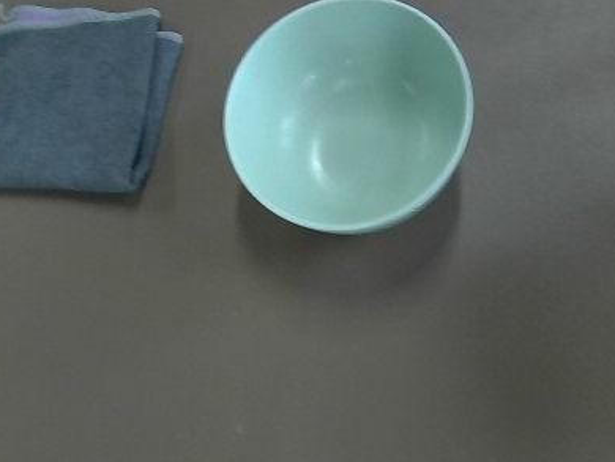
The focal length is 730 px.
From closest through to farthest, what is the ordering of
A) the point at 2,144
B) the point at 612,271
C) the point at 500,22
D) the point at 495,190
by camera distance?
the point at 612,271
the point at 495,190
the point at 500,22
the point at 2,144

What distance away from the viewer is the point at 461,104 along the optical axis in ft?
1.253

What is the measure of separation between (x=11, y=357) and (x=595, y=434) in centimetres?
34.9

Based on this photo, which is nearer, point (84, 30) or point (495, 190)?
point (495, 190)

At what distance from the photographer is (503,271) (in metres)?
0.400

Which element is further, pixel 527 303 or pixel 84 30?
pixel 84 30

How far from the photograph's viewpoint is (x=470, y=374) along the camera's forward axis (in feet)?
1.278

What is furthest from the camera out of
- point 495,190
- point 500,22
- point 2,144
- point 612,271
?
point 2,144

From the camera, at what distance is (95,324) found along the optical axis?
45.8cm

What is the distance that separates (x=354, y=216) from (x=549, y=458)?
169 mm

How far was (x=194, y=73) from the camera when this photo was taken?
489mm

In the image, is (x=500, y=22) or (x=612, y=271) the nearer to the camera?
(x=612, y=271)

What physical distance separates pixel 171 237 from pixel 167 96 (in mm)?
95

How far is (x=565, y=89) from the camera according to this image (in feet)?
1.378

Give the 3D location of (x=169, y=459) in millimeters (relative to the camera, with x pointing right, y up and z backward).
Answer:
(-80, -132, -421)

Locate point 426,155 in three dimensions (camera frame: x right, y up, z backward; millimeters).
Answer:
(68, 43, -416)

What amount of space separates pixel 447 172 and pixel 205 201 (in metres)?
0.161

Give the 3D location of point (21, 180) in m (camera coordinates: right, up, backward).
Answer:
(-0.186, 0.032, -0.493)

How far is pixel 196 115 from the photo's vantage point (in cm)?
48.0

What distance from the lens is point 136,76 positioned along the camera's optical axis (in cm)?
48.9

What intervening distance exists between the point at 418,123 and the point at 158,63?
0.599 feet

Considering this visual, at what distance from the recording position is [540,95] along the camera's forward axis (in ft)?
1.388

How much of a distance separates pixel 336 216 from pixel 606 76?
176mm
